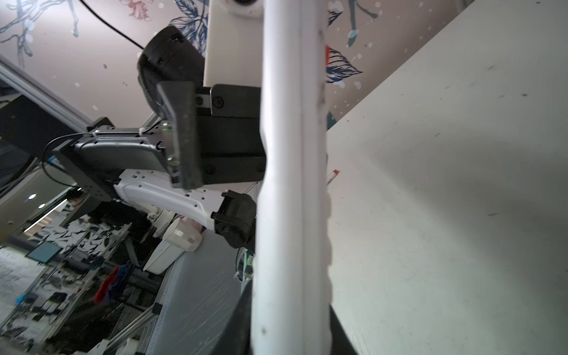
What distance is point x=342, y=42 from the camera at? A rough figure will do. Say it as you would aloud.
twenty-three inches
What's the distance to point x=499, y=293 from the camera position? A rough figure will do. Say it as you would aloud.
eight inches
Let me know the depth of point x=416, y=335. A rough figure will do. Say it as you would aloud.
eight inches
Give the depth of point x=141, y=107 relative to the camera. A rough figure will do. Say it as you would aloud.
twenty-three inches
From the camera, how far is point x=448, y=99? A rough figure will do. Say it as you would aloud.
fifteen inches
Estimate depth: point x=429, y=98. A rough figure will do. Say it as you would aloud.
sixteen inches
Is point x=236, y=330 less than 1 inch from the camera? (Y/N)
N
